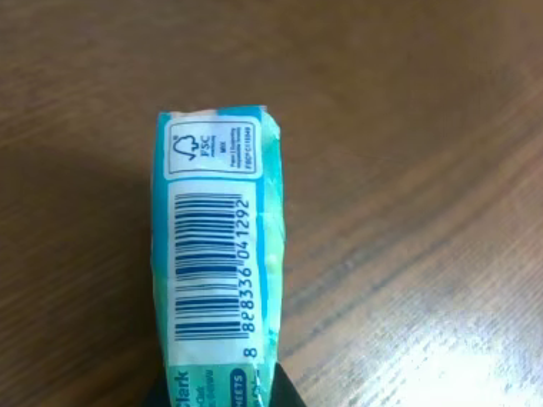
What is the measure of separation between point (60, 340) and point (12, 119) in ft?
0.217

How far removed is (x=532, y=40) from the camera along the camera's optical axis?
22.9 cm

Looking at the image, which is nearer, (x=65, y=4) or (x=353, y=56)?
(x=65, y=4)

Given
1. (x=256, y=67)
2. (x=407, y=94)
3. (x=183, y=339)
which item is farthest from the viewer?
(x=407, y=94)

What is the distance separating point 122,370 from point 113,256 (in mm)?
32

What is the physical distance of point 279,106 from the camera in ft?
0.544

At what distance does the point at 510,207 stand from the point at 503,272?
0.090 feet

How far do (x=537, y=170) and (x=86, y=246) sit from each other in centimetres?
18.1

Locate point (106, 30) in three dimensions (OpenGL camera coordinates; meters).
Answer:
(-0.055, 0.057, -0.151)

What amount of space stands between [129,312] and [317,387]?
0.200 ft

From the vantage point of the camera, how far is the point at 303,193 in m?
0.158

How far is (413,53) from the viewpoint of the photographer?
198mm

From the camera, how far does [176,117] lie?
91mm

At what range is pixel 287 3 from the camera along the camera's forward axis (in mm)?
182

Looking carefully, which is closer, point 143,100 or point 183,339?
point 183,339

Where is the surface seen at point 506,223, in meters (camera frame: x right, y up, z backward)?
(0.090, -0.008, -0.188)

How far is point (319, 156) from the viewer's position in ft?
0.543

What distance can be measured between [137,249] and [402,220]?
0.093 meters

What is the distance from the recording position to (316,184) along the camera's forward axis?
161 mm

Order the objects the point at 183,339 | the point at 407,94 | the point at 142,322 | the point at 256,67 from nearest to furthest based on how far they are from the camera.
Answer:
1. the point at 183,339
2. the point at 142,322
3. the point at 256,67
4. the point at 407,94

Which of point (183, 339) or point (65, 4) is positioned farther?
point (65, 4)

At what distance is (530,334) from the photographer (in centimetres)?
17.5

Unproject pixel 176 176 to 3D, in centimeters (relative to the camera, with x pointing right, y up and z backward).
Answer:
(-1.8, 0.5, -8.6)
